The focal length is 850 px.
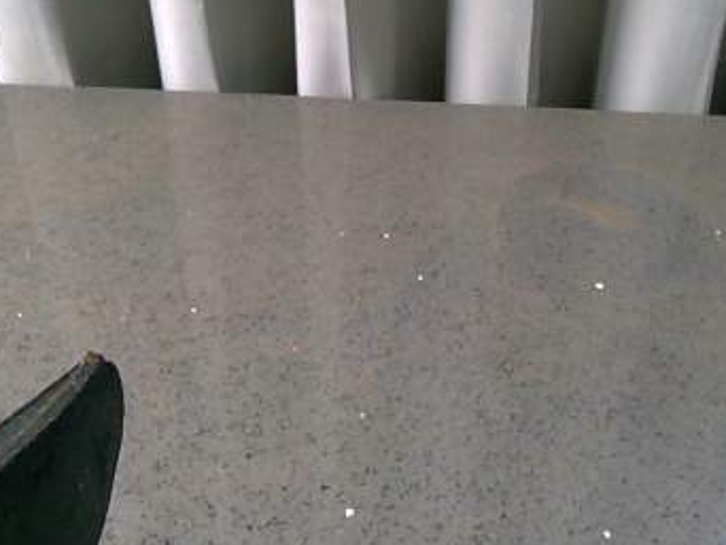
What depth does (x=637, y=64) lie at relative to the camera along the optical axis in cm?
70.3

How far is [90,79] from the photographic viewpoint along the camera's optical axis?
755 mm

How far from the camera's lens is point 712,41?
681mm

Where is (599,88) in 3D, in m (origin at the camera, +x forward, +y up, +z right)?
(0.740, 0.164, 0.211)

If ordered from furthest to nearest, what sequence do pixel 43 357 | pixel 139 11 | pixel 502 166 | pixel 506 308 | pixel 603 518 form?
pixel 139 11
pixel 502 166
pixel 506 308
pixel 43 357
pixel 603 518

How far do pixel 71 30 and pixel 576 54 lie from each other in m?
0.437

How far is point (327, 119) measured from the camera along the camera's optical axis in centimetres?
71.1

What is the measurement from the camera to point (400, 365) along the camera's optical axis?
1.516 feet

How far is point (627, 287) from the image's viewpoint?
519mm

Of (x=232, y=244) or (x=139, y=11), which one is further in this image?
(x=139, y=11)

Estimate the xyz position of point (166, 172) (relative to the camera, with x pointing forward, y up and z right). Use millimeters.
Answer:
(634, 75, -147)

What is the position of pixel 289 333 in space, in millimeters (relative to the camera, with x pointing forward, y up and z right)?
(483, -34, -41)

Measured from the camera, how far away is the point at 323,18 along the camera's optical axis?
2.219 ft

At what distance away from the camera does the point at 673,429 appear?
1.391ft

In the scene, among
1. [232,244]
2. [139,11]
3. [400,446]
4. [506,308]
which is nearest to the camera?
[400,446]

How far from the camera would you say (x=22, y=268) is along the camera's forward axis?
0.534 meters

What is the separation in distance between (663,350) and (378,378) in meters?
0.159

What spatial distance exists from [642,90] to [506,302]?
31.3 centimetres

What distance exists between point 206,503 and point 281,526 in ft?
0.120

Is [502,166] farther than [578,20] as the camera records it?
No

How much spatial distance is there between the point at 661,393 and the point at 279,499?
0.204 metres

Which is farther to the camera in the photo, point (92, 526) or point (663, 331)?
point (663, 331)

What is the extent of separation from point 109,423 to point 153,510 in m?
0.306
